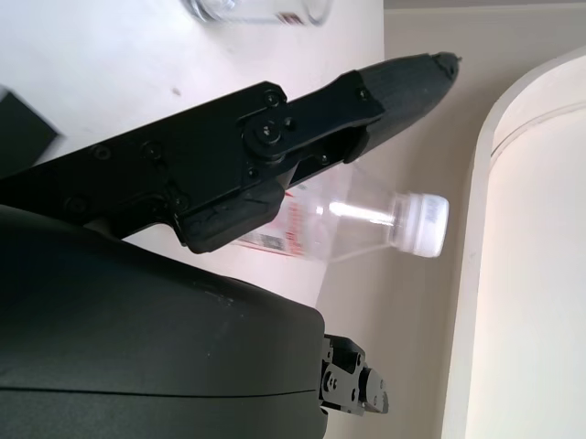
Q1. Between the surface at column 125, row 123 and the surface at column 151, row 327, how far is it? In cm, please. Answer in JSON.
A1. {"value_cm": 18.3}

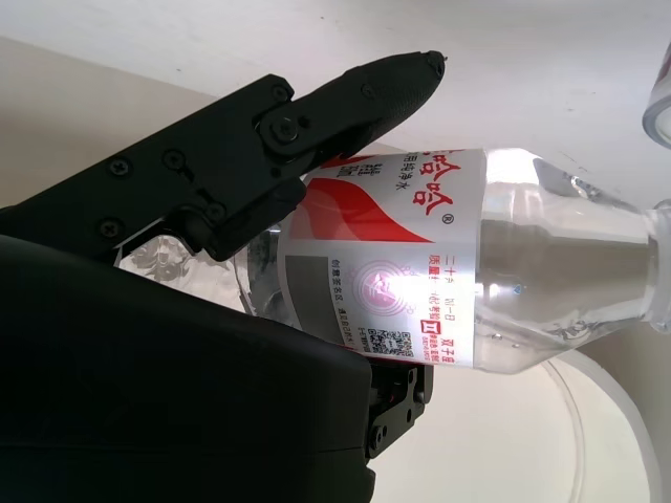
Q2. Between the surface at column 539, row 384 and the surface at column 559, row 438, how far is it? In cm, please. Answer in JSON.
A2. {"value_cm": 12.6}

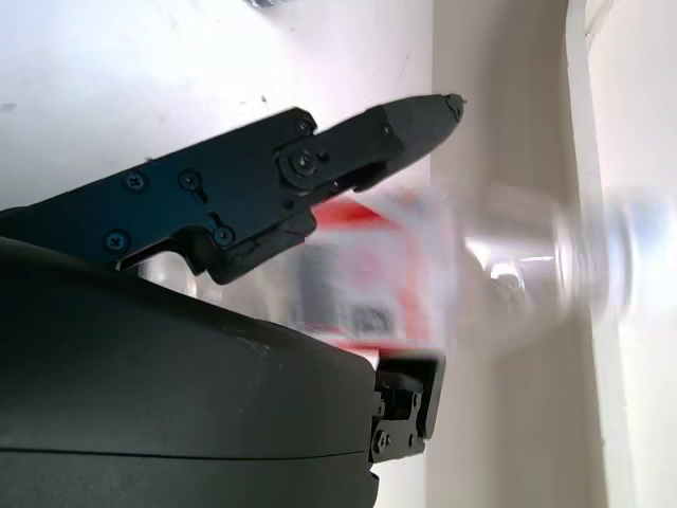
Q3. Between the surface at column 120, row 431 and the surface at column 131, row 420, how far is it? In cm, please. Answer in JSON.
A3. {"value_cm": 0.2}

